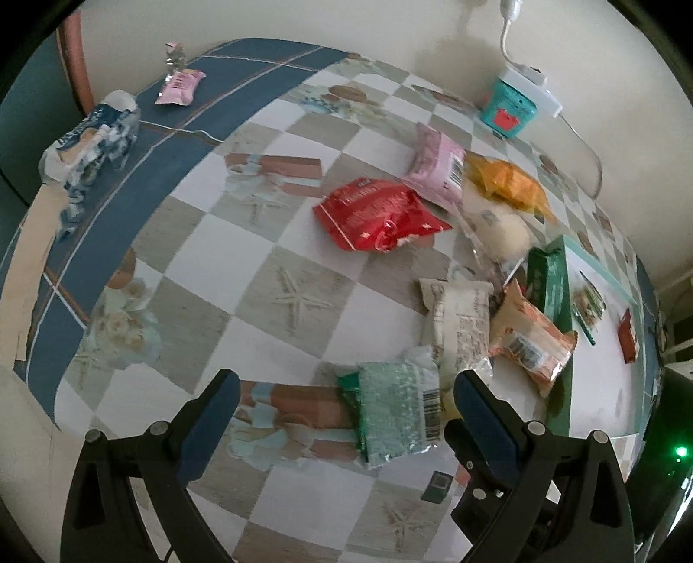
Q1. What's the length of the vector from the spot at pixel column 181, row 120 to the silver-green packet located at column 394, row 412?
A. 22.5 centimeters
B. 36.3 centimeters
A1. B

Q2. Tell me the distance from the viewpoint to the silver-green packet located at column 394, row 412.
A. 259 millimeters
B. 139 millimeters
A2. B

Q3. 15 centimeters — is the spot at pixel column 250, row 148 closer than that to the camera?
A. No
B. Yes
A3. A

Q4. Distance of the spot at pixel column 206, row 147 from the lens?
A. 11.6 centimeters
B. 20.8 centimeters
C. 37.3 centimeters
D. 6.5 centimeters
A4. B

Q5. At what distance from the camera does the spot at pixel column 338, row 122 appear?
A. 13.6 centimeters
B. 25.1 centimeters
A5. B

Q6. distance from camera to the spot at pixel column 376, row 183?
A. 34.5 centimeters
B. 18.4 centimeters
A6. B

